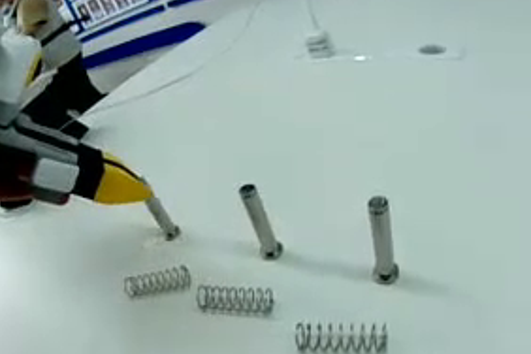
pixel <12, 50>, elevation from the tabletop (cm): 20
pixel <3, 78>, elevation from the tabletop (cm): 19
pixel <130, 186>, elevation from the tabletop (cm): 7
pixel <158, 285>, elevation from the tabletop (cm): 0
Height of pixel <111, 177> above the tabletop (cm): 8
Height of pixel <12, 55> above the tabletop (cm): 20
